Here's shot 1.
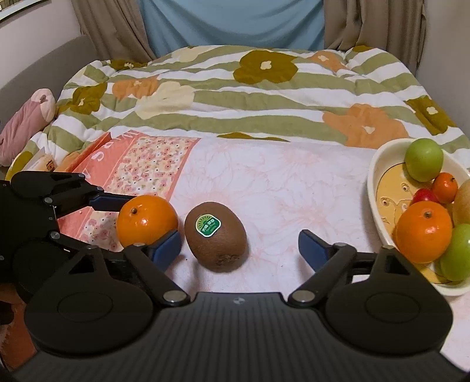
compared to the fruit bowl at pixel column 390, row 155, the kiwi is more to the left in this shot.
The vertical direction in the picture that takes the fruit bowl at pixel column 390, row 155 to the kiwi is down.
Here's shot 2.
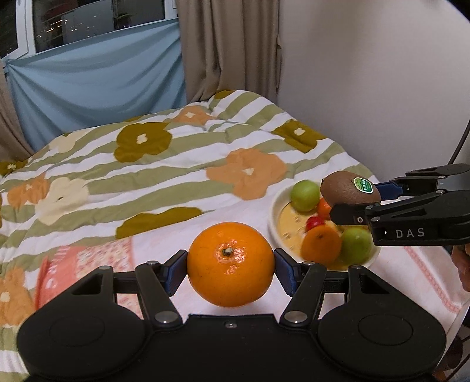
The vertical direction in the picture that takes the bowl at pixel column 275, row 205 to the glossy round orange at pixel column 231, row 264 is down.
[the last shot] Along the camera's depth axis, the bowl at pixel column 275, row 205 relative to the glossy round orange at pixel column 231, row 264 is farther.
